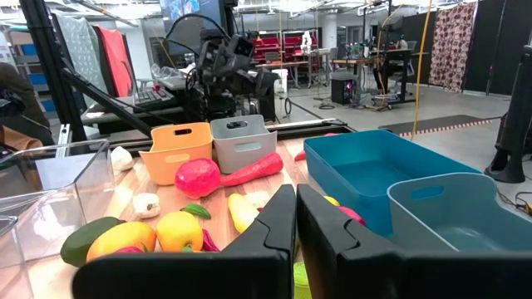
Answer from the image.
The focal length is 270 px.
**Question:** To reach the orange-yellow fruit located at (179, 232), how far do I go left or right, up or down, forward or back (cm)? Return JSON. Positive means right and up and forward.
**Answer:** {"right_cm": -11.9, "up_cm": -14.9, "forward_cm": 17.3}

